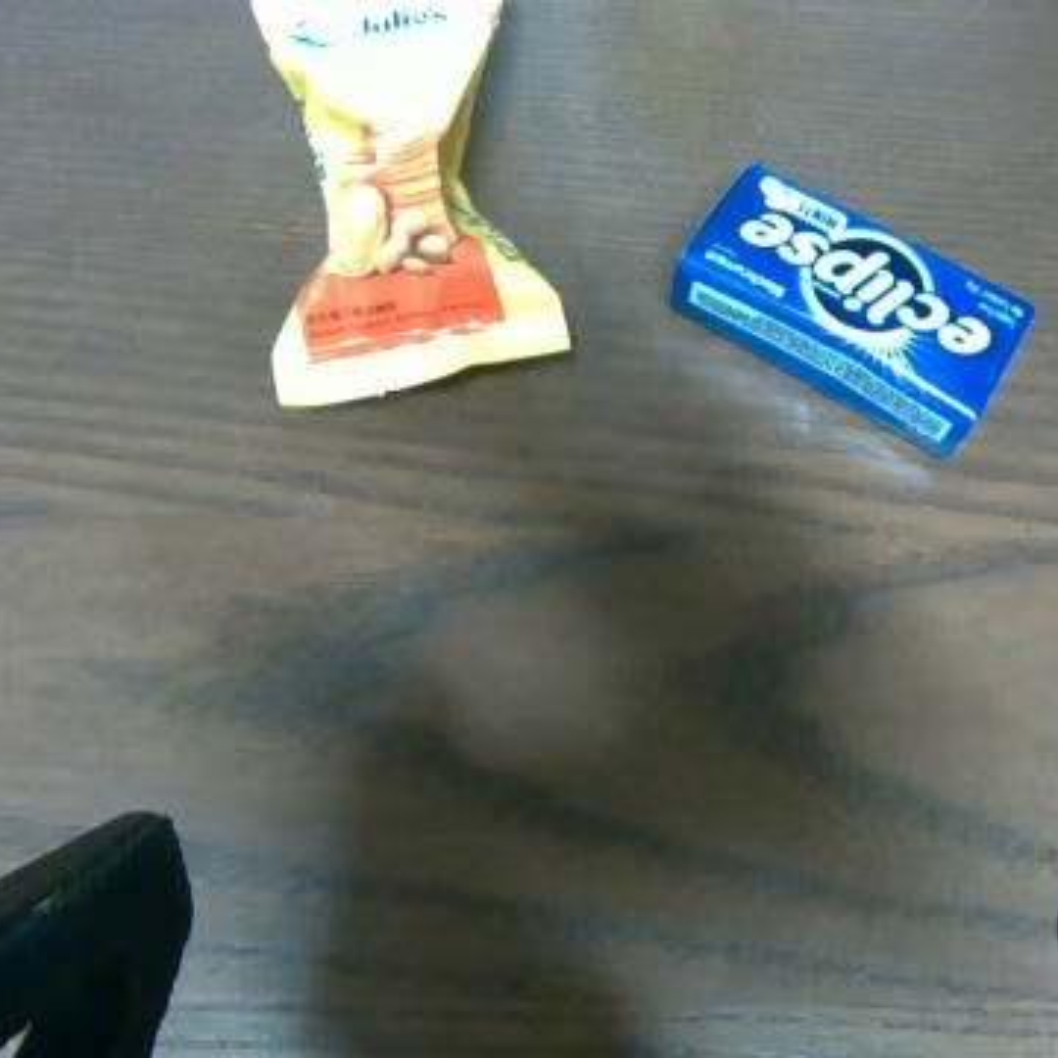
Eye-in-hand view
Operator: What width must the gripper clear to close on the blue Eclipse gum box at (818, 289)?
[A] 0.07 meters
[B] 0.24 meters
[C] 0.04 meters
[D] 0.13 meters
Robot: C
